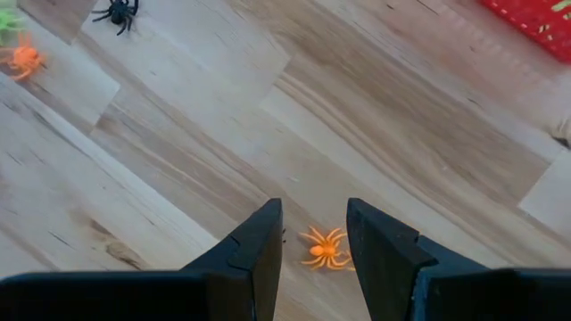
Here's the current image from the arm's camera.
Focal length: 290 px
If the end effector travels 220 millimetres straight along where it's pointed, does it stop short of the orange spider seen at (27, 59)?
no
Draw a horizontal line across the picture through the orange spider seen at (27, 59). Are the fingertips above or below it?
below
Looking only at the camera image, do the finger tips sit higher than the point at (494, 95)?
no
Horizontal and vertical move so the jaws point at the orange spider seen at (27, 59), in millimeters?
left by 201 millimetres, up by 52 millimetres
